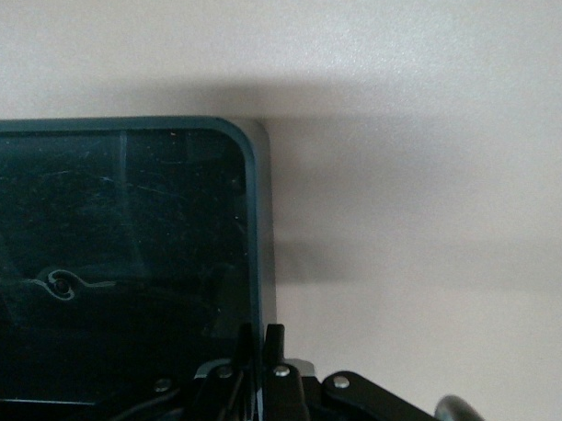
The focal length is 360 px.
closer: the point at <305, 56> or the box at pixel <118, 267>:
point at <305, 56>
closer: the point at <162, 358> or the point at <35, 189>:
point at <35, 189>
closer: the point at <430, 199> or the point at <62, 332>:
point at <430, 199>
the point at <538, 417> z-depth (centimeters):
25.5
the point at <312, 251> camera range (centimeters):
23.1
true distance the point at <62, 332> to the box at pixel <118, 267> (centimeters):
7.6
